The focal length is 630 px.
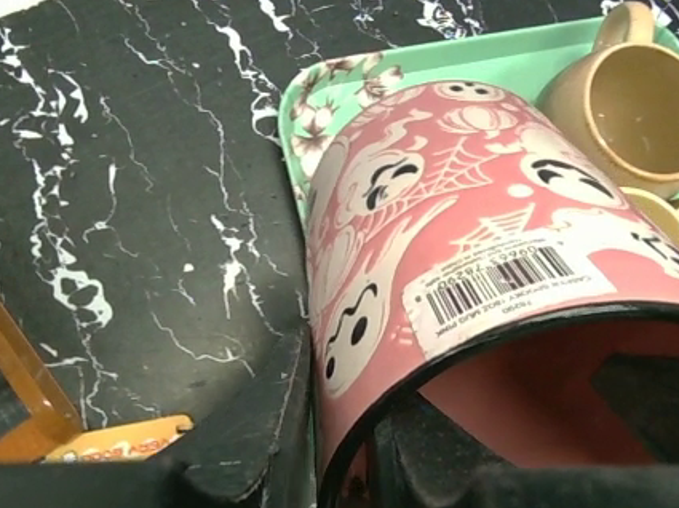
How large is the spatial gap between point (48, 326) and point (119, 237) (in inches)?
2.56

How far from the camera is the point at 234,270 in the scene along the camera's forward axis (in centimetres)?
38.6

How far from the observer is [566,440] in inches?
5.84

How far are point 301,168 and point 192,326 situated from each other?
0.392ft

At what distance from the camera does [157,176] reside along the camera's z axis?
38.9 centimetres

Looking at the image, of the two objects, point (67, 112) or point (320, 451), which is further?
point (67, 112)

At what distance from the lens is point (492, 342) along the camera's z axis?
0.287ft

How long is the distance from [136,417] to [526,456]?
0.883 ft

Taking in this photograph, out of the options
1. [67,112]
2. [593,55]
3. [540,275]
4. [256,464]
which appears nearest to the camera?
[256,464]

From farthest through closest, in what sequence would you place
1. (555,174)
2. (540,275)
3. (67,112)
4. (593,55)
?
(67,112) > (593,55) > (555,174) > (540,275)

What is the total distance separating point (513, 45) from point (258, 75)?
18.0 cm

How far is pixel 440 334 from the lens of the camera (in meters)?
0.092

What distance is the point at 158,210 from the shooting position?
385mm

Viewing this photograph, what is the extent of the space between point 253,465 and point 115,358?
31.7 cm

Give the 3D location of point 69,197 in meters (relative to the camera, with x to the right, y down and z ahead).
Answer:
(-0.162, -0.034, 0.378)

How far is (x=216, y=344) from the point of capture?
1.230 ft

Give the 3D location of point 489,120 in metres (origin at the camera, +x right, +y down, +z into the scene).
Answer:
(0.035, -0.031, 0.146)

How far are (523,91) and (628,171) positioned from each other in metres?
0.127

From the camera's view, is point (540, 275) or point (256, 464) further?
point (540, 275)

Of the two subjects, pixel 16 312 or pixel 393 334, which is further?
pixel 16 312

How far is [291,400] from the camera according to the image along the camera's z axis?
0.324ft

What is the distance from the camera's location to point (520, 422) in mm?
154

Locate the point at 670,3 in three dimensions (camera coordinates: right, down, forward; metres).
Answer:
(0.258, -0.195, 0.484)
